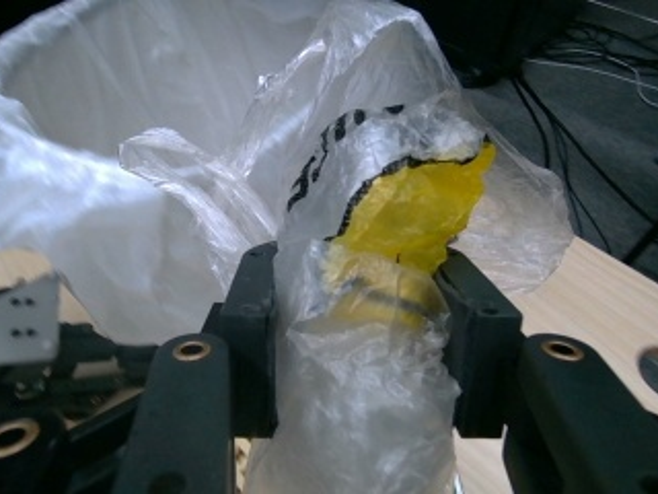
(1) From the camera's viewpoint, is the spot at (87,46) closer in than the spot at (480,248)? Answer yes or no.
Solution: No.
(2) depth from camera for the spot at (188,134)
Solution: Approx. 38.6 centimetres.
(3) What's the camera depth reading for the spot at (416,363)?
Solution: Approx. 8.2 centimetres.
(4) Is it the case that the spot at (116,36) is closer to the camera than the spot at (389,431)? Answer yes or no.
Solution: No.
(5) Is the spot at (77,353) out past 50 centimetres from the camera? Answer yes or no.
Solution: No.
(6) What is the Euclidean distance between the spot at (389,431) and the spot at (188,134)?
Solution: Approx. 36.0 centimetres.
